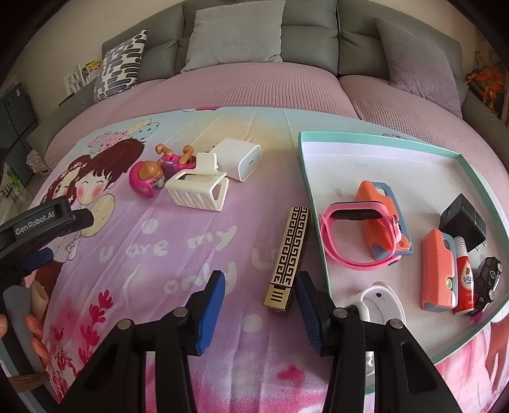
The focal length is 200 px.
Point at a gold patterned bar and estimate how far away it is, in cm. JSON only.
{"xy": [278, 297], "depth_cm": 11.7}
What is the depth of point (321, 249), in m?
0.123
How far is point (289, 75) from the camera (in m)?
0.427
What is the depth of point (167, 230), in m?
0.169
